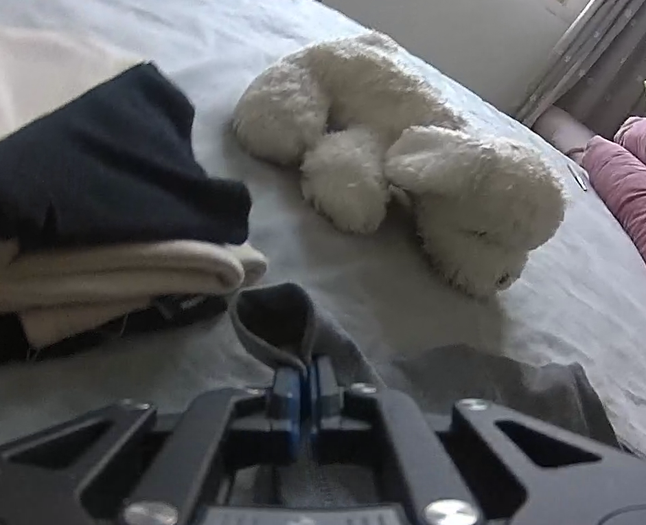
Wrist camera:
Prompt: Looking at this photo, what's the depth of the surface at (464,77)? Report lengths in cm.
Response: ~216.8 cm

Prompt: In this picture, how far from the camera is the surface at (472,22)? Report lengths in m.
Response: ~2.053 m

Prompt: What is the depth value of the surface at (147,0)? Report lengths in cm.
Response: ~58.1 cm

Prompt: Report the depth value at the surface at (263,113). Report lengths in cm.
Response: ~37.8 cm

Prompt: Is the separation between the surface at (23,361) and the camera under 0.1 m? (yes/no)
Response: No

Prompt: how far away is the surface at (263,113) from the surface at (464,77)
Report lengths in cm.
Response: ~205.0 cm

